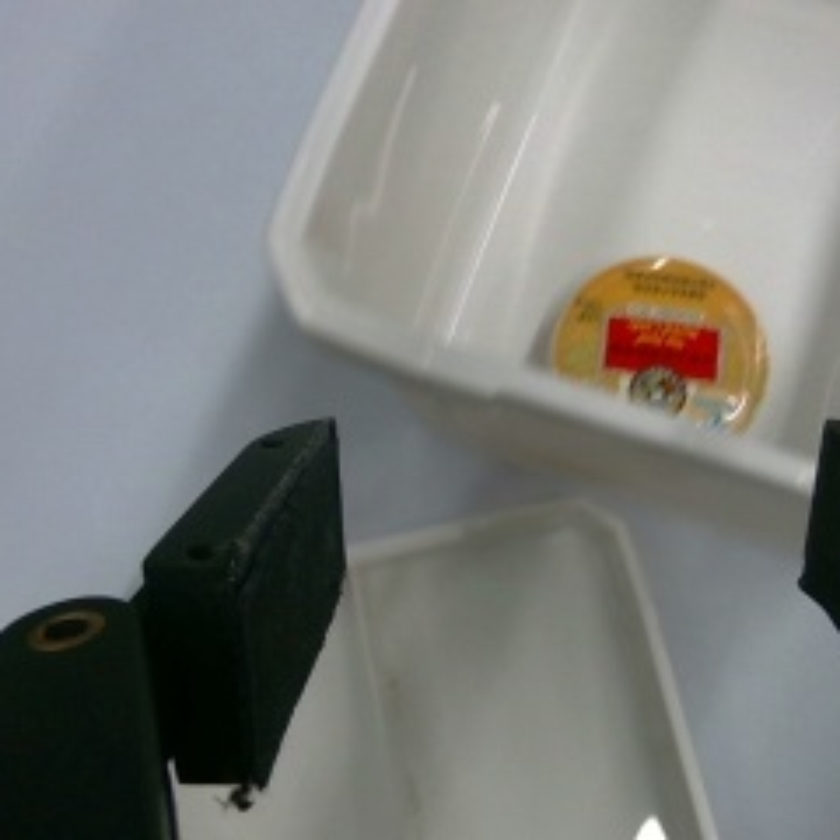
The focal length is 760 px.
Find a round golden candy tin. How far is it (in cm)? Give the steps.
Pixel: (656, 337)
Opposite edges: (575, 297), (763, 373)
Size in pixels = √((763 − 575)² + (373 − 297)²) = 203 px
Actual size ≈ 6.5 cm
Depth = focal length × actual size ÷ size in pixels = 760 × 6.5 ÷ 203 = 24.3 cm
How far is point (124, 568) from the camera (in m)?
0.262
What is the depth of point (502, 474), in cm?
26.7
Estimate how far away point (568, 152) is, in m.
0.295
